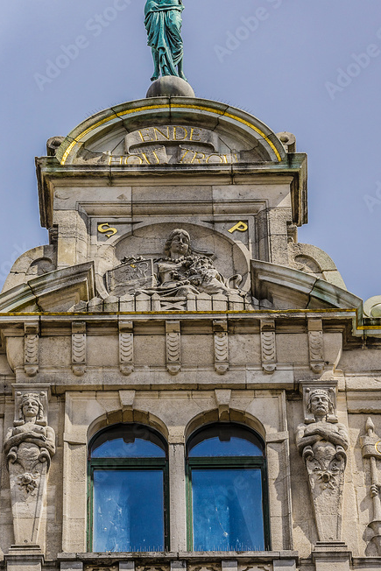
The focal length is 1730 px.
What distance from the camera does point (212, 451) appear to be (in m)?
21.6

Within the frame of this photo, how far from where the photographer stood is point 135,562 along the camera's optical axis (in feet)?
64.5

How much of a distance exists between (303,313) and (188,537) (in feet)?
11.5

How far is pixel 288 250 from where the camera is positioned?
2393cm

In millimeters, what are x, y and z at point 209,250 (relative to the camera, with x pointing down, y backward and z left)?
(-489, -23918, -265)

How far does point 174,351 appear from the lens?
21.9 m

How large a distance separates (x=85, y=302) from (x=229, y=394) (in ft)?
8.34

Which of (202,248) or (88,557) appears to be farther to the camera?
(202,248)

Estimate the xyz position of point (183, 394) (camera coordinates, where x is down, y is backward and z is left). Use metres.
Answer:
(1.37, -21.72, 0.09)

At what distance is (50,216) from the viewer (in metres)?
25.1

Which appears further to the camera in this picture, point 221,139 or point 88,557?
point 221,139

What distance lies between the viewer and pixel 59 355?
22.1m

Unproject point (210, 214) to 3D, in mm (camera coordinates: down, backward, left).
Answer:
(-998, -24291, -282)

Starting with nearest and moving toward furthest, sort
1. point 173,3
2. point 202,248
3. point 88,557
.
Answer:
point 88,557, point 202,248, point 173,3

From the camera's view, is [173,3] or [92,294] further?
[173,3]

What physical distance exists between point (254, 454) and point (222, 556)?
2.07 metres

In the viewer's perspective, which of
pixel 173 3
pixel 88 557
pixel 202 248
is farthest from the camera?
pixel 173 3

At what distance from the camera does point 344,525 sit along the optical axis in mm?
20407

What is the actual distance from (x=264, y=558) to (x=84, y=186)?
23.0 feet

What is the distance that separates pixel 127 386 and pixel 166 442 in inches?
35.4

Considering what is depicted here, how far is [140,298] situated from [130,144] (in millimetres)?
3375

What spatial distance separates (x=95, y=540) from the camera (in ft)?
67.5

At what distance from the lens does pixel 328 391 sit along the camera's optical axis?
21588 mm
